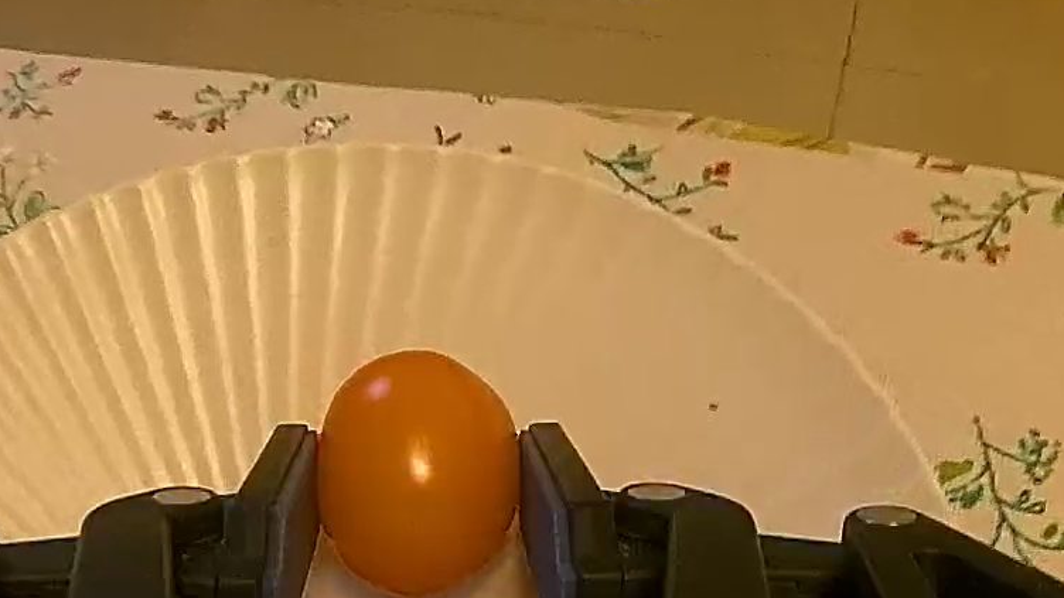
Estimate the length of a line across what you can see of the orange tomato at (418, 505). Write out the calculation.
Real size ~ 3.4 cm
Endpoints: (418, 351), (418, 597)
Size in pixels = 597 - 351 = 246 px
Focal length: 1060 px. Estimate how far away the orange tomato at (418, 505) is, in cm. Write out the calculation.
Depth = focal length * real size / size in pixels = 1060 * 3.4 / 246 = 14.7 cm
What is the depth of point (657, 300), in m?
0.172
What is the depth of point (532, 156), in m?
0.251
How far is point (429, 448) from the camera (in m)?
0.136
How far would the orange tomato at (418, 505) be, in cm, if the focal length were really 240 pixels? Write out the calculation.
Depth = focal length * real size / size in pixels = 240 * 3.4 / 246 = 3.3 cm
